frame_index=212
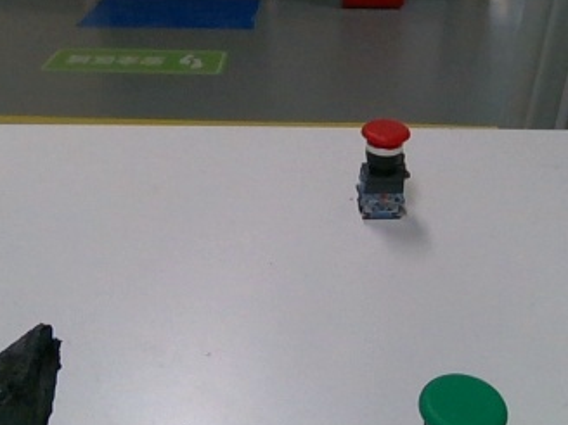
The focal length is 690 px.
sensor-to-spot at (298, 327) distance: 44.7 centimetres.
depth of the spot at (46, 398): 9.5 centimetres.
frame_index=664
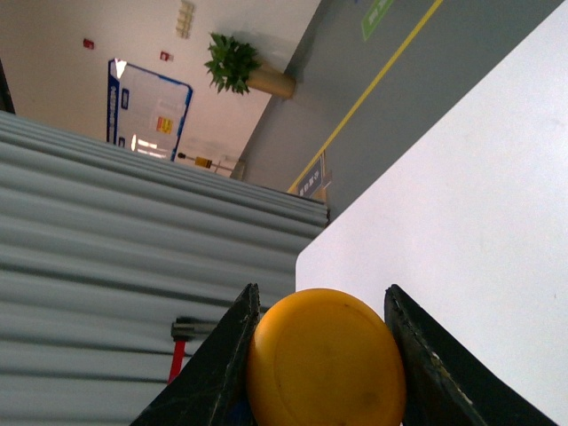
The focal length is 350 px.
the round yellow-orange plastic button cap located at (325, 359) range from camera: 7.6 centimetres.
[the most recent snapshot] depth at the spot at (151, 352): 165.9 centimetres.
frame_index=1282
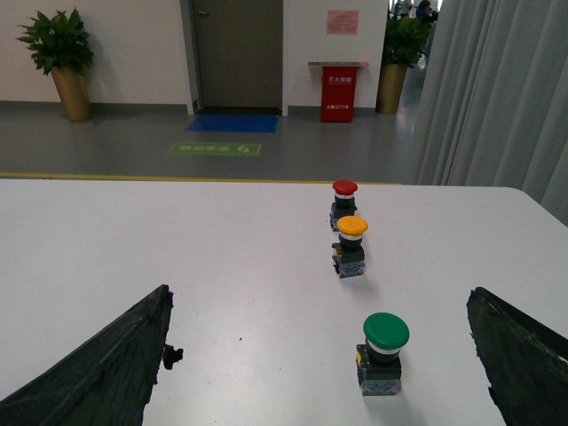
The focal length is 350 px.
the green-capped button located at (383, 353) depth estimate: 28.7 centimetres.
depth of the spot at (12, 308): 41.5 centimetres.
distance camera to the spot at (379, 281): 45.3 centimetres.
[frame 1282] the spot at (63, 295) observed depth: 43.2 centimetres.
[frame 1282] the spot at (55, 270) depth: 47.6 centimetres.
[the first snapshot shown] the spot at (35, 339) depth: 9.3 centimetres.
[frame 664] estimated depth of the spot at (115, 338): 160.4 centimetres.
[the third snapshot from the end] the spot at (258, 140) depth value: 67.3 centimetres.
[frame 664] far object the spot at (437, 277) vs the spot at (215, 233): The spot at (215, 233).
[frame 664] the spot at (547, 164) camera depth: 34.5 centimetres.
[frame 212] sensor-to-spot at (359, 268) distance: 50.1 centimetres.
